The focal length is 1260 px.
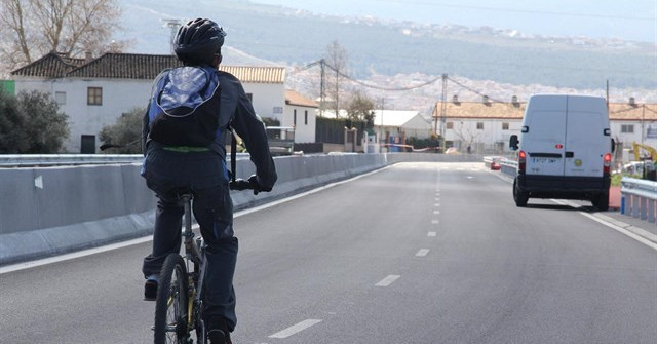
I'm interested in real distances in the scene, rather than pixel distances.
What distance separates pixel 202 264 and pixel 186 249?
0.13 metres

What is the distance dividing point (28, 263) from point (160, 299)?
752cm

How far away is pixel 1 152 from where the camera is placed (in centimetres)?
5938

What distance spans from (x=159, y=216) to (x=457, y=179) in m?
46.6

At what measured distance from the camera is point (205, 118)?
5961 millimetres

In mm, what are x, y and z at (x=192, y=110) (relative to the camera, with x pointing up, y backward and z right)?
(290, -5934, -640)

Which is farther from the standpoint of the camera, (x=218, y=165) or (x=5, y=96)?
(x=5, y=96)

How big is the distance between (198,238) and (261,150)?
1.80 feet

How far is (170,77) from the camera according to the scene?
6.08 metres

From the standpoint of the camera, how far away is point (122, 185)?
1692 cm

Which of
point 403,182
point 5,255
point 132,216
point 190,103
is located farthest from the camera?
point 403,182

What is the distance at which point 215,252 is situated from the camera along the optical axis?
626 centimetres

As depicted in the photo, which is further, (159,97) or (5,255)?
(5,255)

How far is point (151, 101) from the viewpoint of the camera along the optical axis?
6094 mm

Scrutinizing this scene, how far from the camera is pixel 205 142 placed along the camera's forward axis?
5984mm

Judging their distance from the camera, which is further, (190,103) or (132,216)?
(132,216)

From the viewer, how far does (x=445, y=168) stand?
76562mm

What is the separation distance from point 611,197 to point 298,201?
41.2 ft

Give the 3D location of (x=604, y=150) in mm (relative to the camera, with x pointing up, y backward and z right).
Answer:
(487, -28469, 6227)

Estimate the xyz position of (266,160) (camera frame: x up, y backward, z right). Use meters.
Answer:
(0.06, -6.32, -0.31)

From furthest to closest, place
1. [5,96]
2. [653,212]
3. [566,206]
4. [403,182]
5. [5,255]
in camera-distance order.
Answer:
[5,96]
[403,182]
[566,206]
[653,212]
[5,255]

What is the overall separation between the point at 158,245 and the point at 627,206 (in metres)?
22.5

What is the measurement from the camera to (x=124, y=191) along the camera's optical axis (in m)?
16.9
